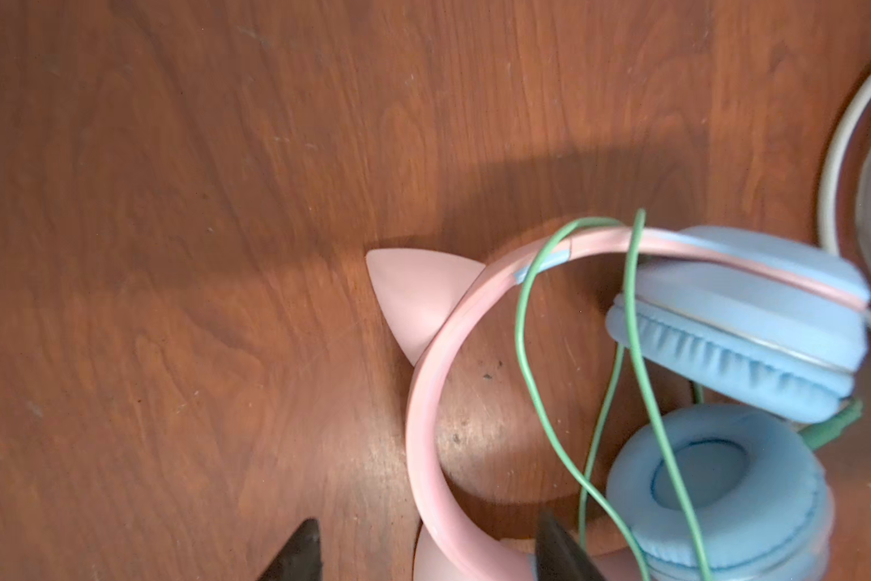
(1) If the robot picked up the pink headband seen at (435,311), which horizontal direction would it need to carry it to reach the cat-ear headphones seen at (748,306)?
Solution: Right
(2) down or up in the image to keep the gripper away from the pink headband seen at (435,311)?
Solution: Down
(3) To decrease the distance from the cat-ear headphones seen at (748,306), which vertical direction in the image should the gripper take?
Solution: Up
